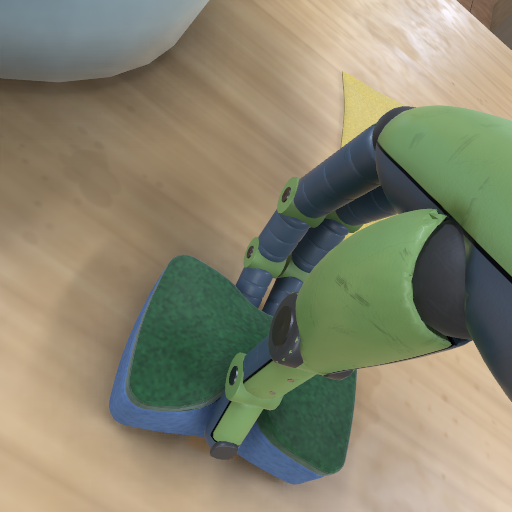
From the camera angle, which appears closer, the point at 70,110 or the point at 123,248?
the point at 123,248

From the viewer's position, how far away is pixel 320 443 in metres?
0.173

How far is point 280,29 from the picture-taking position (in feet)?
1.175

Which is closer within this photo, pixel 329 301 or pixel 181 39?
pixel 329 301

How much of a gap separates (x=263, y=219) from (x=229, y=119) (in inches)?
2.86

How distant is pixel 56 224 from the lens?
19.9cm

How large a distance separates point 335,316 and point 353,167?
2.32 inches

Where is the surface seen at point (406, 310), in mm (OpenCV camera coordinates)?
(27, 10, 81)

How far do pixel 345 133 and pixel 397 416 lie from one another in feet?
0.658

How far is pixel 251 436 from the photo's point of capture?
7.02 inches

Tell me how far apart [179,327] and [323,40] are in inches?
12.28

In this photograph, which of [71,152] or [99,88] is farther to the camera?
[99,88]

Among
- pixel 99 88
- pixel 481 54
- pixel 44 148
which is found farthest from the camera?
pixel 481 54

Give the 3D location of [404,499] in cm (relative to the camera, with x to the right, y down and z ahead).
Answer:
(7.3, 11.9, 22.0)

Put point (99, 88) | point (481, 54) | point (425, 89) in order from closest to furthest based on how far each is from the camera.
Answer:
point (99, 88), point (425, 89), point (481, 54)

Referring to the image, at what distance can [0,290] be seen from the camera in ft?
0.578

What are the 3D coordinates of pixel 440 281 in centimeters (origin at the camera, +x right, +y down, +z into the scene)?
(3.1, 0.4, 7.6)

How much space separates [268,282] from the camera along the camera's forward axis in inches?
7.65

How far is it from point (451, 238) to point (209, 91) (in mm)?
240

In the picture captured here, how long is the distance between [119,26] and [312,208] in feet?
0.404

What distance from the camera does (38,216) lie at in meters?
0.197

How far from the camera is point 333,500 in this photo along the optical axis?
0.202 m

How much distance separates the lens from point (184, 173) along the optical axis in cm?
24.6
